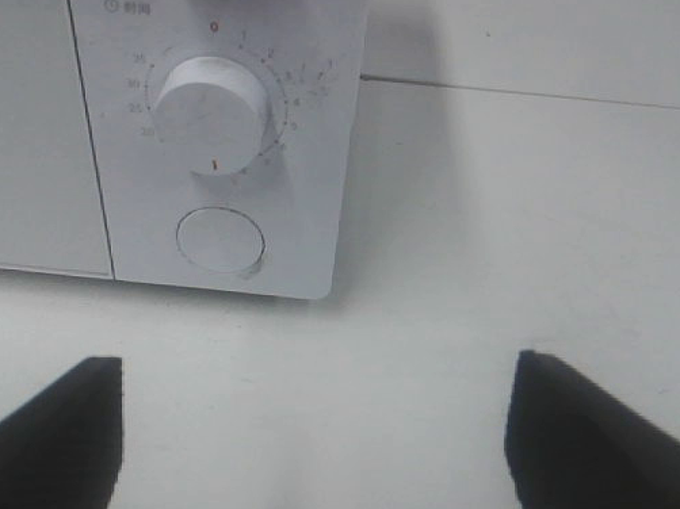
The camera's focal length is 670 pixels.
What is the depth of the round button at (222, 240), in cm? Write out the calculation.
Actual size ≈ 3.5 cm
Opposite edges: (178, 240), (263, 240)
Apparent size = 263 − 178 = 85 px
Depth = focal length × actual size / apparent size = 670 × 3.5 / 85 = 27.6 cm
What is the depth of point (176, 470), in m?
0.243
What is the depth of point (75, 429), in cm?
9.6
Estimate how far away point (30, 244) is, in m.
0.282
